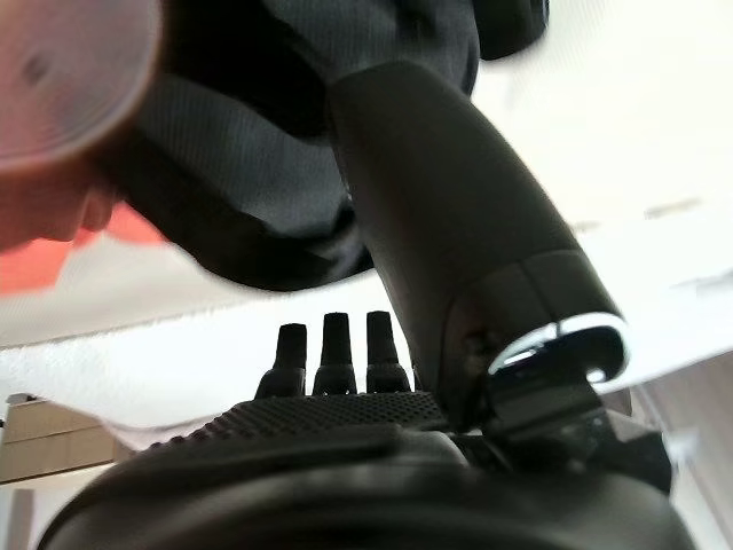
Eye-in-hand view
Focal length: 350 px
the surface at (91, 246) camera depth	0.245 m
